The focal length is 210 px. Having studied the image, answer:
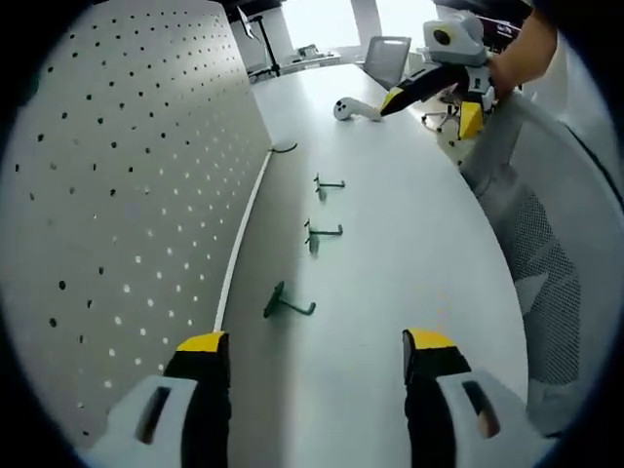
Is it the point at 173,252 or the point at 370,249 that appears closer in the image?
the point at 173,252

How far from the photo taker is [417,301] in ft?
0.596

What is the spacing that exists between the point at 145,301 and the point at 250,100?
14.53 inches

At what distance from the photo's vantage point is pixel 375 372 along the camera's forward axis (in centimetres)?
15.2

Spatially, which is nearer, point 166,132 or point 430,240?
point 166,132

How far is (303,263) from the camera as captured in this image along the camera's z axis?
237mm

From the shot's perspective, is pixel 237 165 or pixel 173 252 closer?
pixel 173 252

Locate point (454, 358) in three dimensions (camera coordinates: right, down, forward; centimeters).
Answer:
(6.3, 5.4, 6.4)

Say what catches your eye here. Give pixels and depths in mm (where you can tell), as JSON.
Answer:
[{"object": "perforated pegboard", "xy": [117, 175]}, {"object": "white table", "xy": [409, 253], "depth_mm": 214}, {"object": "white controller", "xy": [353, 109], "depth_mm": 426}]

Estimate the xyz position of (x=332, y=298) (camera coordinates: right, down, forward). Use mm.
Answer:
(19, 62, 205)

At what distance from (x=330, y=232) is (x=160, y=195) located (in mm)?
192

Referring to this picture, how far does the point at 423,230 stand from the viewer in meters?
0.228

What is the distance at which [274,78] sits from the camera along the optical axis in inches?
52.41

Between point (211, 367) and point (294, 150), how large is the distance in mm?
409

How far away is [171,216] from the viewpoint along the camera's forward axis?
0.156m

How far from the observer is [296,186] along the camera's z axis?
0.324 metres

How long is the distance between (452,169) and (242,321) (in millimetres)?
389

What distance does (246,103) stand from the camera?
0.301m
